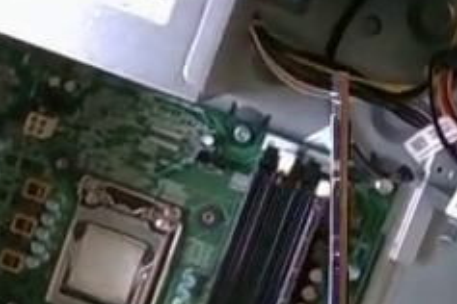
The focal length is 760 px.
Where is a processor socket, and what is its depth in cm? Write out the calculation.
Pixel: (112, 266)
Endpoints: (65, 244), (167, 274)
Span in the image = √((167 − 65)² + (274 − 244)²) = 106 px
True span ≈ 5.1 cm
Distance from the camera = focal length × true span / span in the image = 760 × 5.1 / 106 = 36.6 cm
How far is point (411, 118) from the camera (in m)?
0.36
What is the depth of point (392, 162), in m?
0.38
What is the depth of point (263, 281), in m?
0.36
